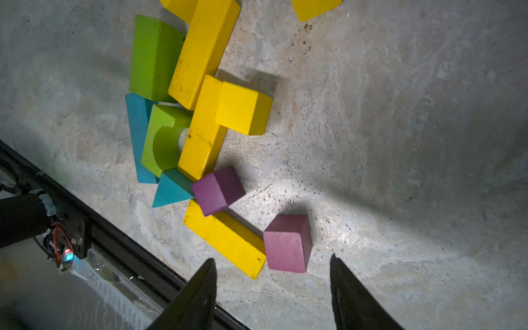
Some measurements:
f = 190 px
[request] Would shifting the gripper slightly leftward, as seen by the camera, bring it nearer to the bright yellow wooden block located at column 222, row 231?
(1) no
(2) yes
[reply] 2
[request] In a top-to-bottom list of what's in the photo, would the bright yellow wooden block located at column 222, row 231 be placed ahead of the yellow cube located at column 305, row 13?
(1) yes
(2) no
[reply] 2
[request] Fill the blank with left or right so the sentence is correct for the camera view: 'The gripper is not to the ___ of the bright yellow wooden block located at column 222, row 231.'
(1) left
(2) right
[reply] 1
